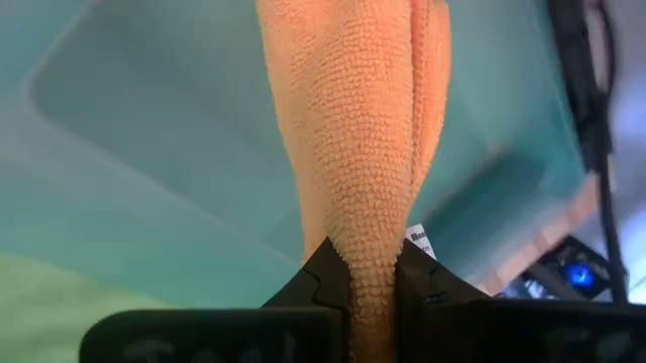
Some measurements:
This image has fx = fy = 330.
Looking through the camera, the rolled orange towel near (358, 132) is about 86 mm away.
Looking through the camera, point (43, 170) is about 146 mm away.
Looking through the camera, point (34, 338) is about 182 mm away.
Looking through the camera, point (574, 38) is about 211 mm away.
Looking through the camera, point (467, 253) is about 235 mm away.
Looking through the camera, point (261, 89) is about 165 mm away.
